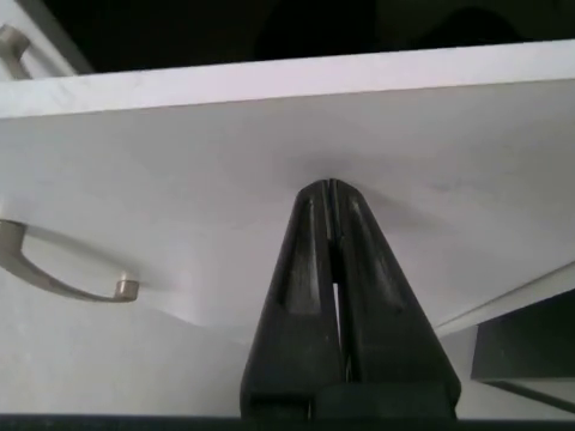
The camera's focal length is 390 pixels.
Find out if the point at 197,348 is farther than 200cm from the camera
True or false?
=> False.
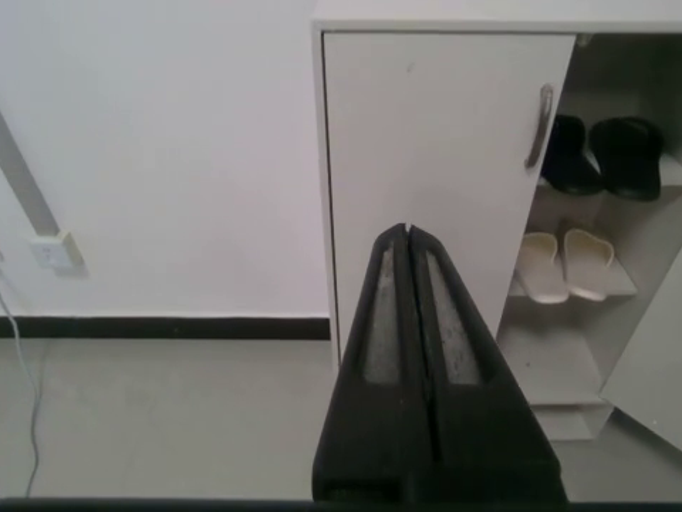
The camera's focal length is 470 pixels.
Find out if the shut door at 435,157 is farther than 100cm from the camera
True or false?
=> False.
